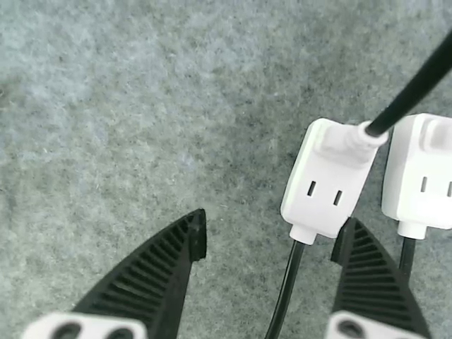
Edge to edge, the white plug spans 3 centimeters.
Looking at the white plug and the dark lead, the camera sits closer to the dark lead.
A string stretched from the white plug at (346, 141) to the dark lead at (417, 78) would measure 5 centimeters.
